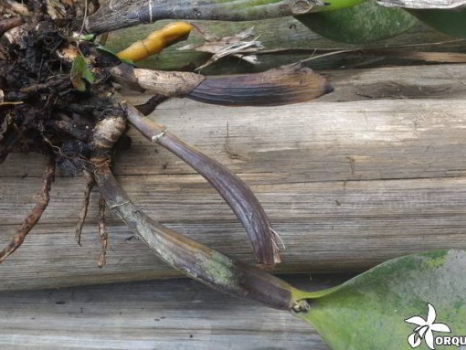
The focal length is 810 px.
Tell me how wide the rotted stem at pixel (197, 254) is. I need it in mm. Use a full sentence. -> From the image, the width of the rotted stem at pixel (197, 254) is estimated at 17 mm.
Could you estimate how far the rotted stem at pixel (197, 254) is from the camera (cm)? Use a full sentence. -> The depth of the rotted stem at pixel (197, 254) is 40.9 cm.
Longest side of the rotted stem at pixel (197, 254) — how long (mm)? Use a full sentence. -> The real-world length of the rotted stem at pixel (197, 254) comes to approximately 125 mm.
